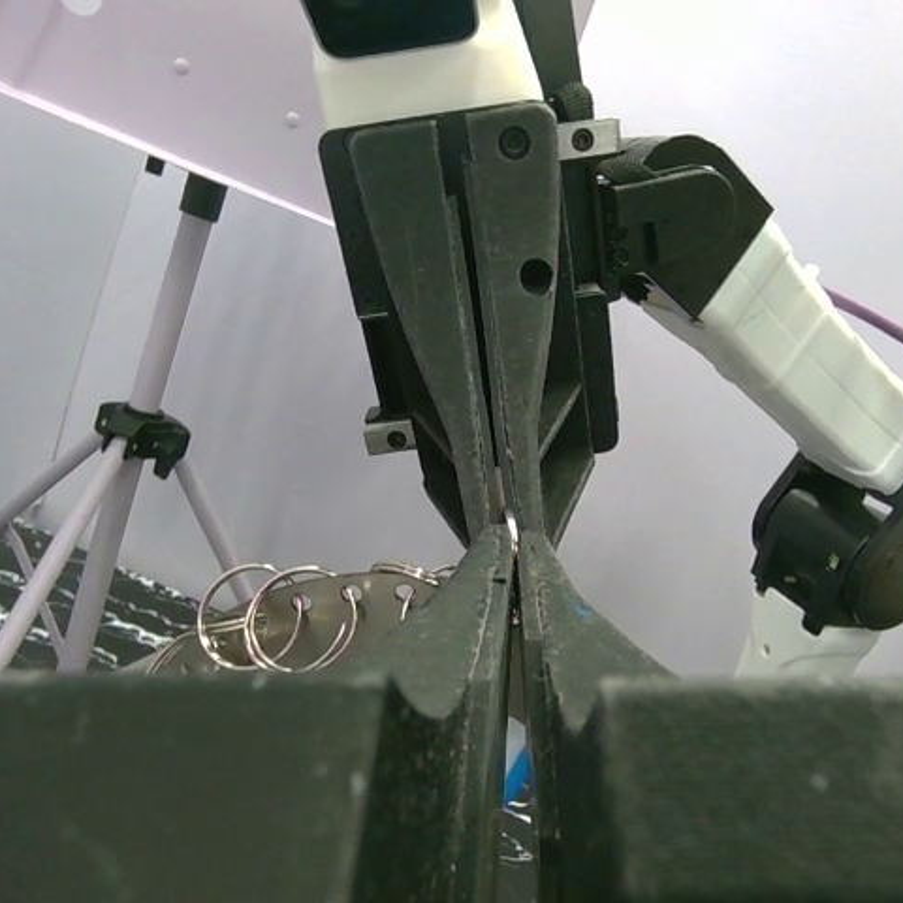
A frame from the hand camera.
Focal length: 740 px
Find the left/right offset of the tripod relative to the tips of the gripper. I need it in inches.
Left by 10.0 inches.
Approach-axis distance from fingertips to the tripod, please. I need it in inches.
About 9.4 inches.
